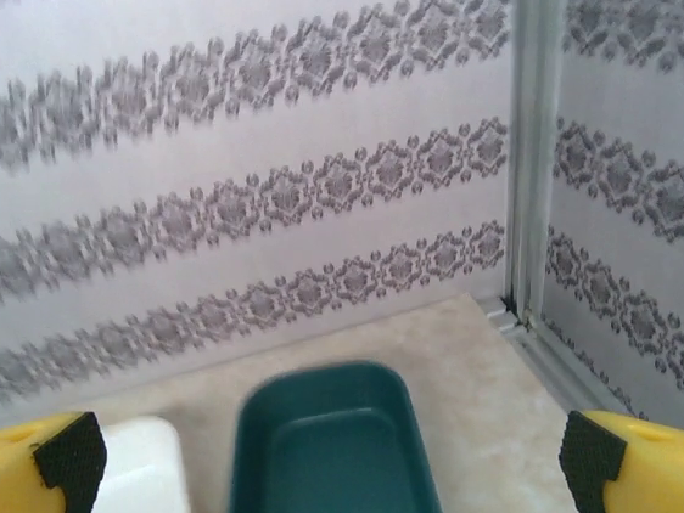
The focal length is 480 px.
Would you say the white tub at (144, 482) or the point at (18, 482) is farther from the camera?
The white tub at (144, 482).

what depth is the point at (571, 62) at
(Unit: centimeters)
It's 46.2 cm away.

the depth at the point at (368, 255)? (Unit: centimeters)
Roughly 58.9 cm.

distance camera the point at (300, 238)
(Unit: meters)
It's about 0.554 m away.

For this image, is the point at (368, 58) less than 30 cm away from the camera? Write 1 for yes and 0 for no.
0

